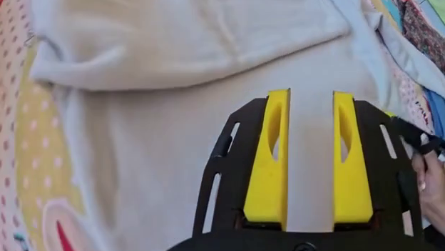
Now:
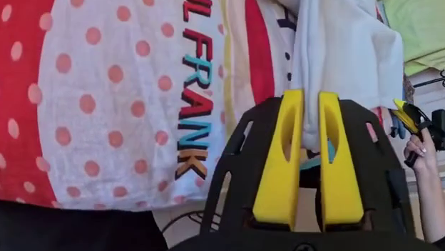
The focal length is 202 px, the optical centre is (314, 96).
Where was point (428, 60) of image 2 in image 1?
out of view
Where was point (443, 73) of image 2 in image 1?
out of view
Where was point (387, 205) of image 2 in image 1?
on the gripper
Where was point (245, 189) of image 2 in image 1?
on the gripper
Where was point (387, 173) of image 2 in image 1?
on the gripper
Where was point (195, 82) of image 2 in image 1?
out of view
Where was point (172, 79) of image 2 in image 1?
out of view
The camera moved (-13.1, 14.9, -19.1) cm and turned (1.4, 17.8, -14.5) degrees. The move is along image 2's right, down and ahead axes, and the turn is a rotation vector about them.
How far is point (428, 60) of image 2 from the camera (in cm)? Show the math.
Match in image 1: out of view, so can't triangulate
Estimated depth ≈ 198.7 cm
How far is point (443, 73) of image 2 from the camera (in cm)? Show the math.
Match in image 1: out of view, so can't triangulate
Estimated depth ≈ 206.0 cm
